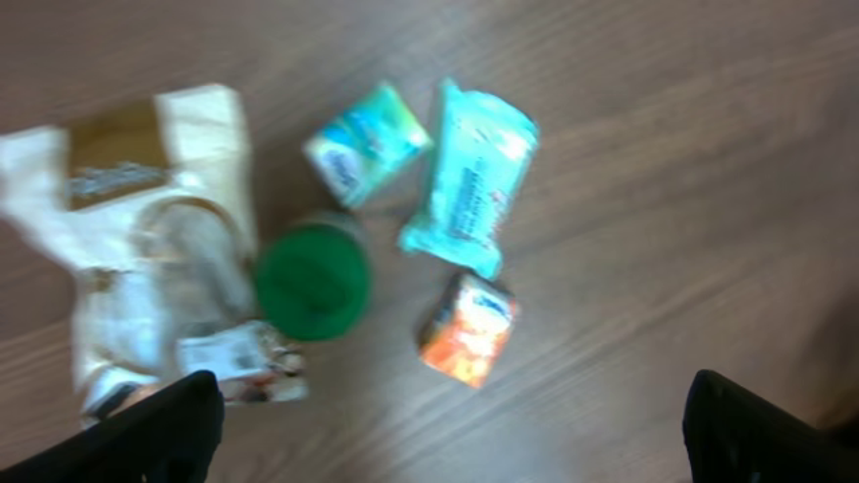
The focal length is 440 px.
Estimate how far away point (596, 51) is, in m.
0.32
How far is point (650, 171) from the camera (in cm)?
34.5
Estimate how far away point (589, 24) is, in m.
0.32
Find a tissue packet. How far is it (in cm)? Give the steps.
Position in the image: (490, 134)
Opposite edges: (445, 260), (495, 96)
Apparent span = √((495 - 445)² + (260 - 96)²) = 171 px
Physical span ≈ 11.7 cm
Depth = focal length × physical span / apparent span = 440 × 11.7 / 171 = 30.1 cm
